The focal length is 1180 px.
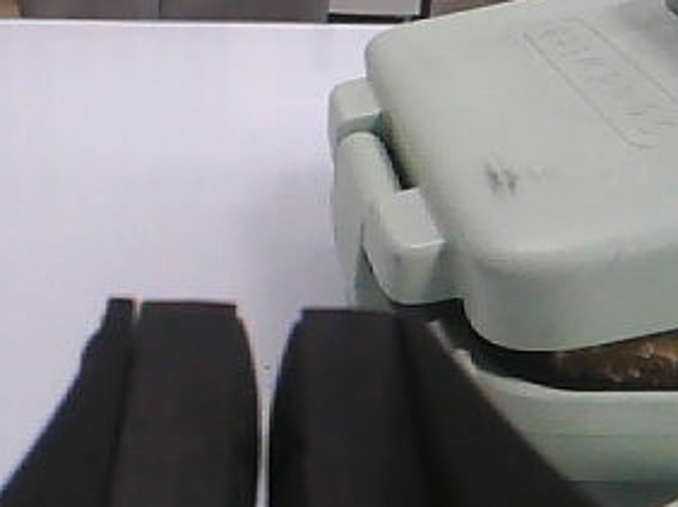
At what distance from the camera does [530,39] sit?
1.669ft

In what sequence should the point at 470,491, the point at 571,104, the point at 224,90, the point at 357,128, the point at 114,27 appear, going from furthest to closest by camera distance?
the point at 114,27, the point at 224,90, the point at 357,128, the point at 571,104, the point at 470,491

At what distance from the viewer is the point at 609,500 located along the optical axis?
0.409m

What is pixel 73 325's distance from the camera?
0.498 m

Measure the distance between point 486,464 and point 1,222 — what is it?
520mm

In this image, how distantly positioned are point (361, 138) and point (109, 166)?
0.204m

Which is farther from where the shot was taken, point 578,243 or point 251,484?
point 578,243

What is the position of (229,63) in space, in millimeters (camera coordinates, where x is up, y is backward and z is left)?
(132, -808, 76)

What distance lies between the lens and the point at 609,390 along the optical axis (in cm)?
37.7

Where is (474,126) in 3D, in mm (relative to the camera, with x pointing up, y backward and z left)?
(48, -441, -51)

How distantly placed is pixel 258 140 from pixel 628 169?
33.5 centimetres

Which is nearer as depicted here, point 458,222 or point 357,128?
point 458,222

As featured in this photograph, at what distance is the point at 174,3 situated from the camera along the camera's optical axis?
5.756 feet

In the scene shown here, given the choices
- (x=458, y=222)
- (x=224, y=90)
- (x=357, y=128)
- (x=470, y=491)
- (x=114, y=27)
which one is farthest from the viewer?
(x=114, y=27)

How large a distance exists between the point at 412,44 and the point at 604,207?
0.190 meters

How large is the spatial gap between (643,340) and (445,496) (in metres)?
0.296

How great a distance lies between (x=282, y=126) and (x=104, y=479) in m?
0.636

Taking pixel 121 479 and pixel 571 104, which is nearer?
pixel 121 479

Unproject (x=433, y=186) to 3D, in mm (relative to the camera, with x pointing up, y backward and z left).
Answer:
(24, -413, -33)

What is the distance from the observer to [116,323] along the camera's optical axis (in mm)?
109

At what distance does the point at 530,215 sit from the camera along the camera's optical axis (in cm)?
37.5

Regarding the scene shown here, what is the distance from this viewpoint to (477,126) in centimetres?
44.1

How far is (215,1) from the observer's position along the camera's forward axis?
5.760 ft
